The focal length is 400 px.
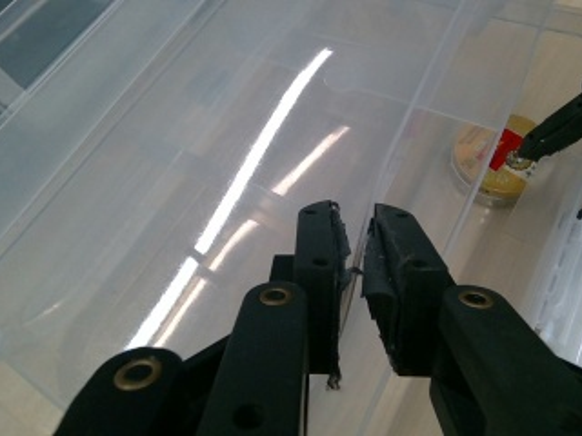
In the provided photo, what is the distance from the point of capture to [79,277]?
320 mm

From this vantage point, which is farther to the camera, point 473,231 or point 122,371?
point 473,231

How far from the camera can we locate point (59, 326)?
30.3 centimetres

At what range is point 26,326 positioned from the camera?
12.05 inches

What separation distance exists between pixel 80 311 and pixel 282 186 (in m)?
0.180

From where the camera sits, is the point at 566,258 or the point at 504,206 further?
the point at 504,206

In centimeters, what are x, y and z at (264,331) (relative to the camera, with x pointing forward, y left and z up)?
(6.8, 0.4, -1.9)

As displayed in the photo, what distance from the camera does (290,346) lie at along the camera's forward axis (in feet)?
0.210

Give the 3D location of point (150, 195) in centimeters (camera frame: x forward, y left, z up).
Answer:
(34.4, 11.8, 1.9)

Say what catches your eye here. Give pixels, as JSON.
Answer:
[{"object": "round gold tin", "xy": [488, 164]}]

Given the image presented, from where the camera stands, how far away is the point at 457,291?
0.247 feet

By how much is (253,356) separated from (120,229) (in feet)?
0.995

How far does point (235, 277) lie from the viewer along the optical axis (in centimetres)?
30.1

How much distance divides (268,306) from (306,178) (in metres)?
0.255

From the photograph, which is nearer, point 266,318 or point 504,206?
point 266,318

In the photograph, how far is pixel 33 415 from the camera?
0.282 metres

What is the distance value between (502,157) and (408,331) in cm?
24.1

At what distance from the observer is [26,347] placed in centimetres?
29.8
